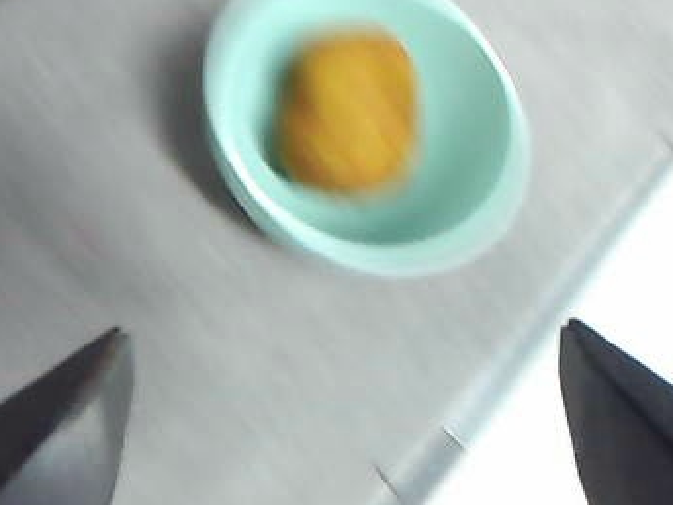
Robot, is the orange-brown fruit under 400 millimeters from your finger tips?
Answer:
Yep
